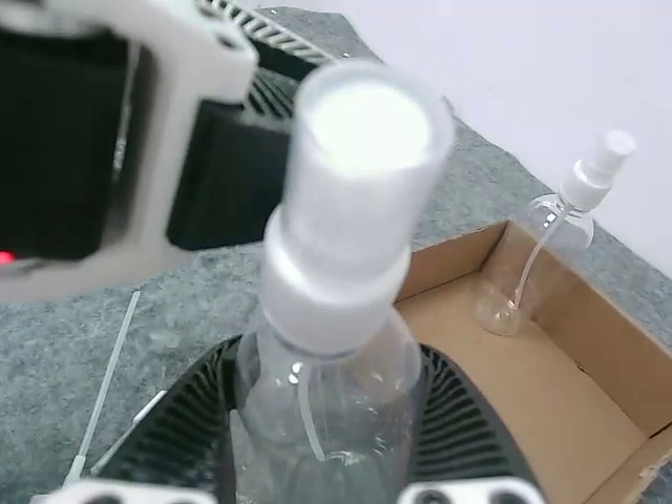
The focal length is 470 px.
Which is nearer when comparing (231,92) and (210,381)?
(231,92)

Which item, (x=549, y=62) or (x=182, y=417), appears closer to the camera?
(x=182, y=417)

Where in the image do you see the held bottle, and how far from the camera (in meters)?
(327, 348), 0.089 meters

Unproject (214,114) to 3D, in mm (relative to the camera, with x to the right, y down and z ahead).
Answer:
(-19, -20, 68)

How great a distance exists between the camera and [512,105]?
0.51 meters

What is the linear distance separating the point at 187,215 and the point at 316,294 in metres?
0.02

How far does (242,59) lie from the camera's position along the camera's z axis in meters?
0.07

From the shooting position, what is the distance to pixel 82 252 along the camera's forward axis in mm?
71

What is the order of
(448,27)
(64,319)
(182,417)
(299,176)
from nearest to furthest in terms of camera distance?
(299,176), (182,417), (64,319), (448,27)

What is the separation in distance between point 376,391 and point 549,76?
1.536 ft

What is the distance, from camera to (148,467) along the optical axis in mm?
79

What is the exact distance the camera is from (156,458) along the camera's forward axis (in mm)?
82

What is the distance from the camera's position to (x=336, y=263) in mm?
72

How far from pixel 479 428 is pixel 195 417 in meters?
0.06

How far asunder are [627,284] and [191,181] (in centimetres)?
42.6

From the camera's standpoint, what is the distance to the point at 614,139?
239mm

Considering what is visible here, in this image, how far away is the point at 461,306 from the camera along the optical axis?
324 mm

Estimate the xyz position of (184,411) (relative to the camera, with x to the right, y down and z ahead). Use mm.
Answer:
(-32, 31, 94)
